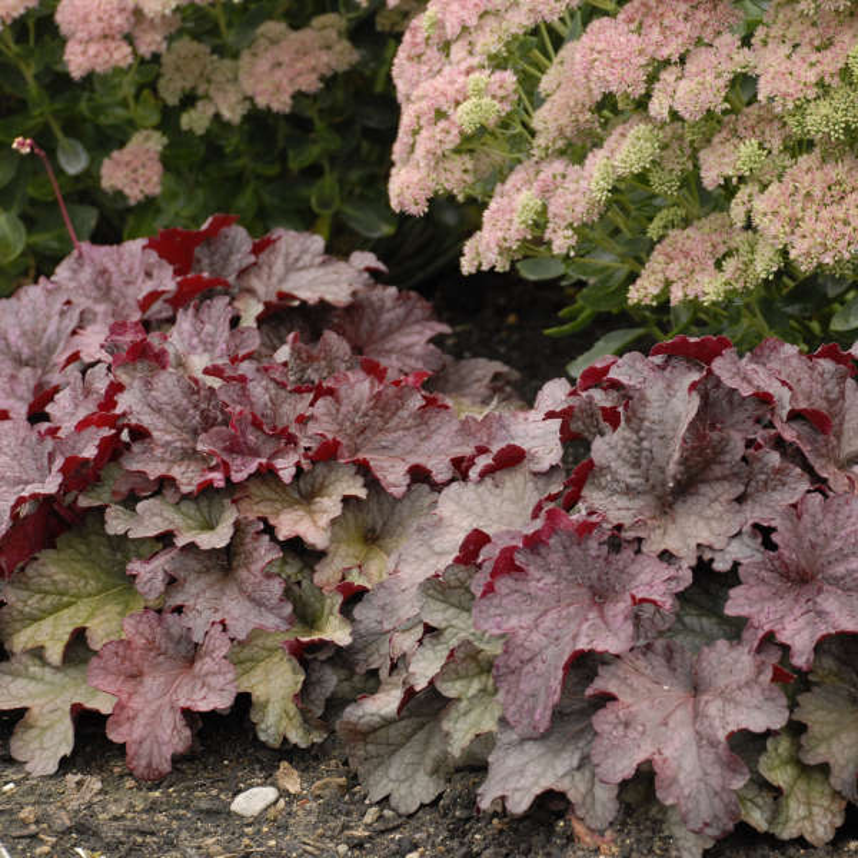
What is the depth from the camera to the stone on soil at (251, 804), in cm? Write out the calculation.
Edges: (234, 814), (274, 787)
Real size across the line of sight ≈ 8.2 cm
Size in pixels = √((274 - 234)² + (814 - 787)²) = 48 px
Focal length ≈ 1210 px
Distance = focal length · real size / size in pixels = 1210 · 8.2 / 48 = 206.7 cm
